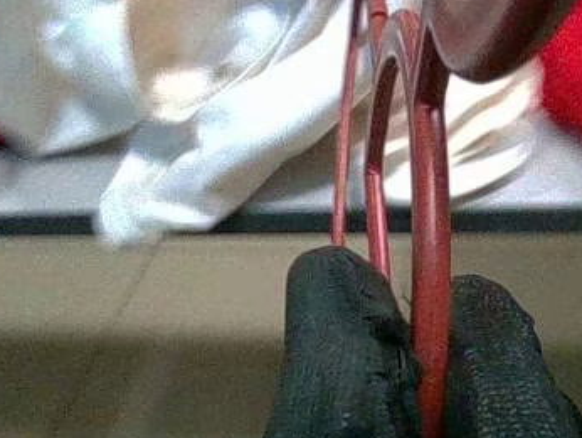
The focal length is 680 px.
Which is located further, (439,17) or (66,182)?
(66,182)

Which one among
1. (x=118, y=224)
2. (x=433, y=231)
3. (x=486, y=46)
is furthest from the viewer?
(x=118, y=224)

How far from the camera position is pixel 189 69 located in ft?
1.11

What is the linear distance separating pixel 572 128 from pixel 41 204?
0.25m

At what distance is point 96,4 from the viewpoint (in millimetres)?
319

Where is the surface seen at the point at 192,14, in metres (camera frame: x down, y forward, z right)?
(-0.094, 0.323, -0.044)

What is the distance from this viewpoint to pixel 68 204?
331mm

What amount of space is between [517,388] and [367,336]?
0.01 m

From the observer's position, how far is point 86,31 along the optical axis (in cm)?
32.0

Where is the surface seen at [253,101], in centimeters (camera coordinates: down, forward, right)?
(-5.0, 29.9, -1.5)

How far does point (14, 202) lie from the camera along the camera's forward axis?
1.125ft

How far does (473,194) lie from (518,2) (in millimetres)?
240

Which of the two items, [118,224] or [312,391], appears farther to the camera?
[118,224]

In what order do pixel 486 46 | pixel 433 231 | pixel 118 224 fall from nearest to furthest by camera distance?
pixel 486 46 < pixel 433 231 < pixel 118 224

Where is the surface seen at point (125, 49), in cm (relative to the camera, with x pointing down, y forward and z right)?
(-7.5, 31.6, -7.3)

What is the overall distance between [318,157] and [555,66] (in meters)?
0.12

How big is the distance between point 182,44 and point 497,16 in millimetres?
296

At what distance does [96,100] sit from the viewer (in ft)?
1.12

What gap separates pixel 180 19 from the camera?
1.062 feet

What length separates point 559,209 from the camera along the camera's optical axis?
10.80 inches

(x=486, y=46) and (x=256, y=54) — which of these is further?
(x=256, y=54)

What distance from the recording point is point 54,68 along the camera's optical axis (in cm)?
34.6
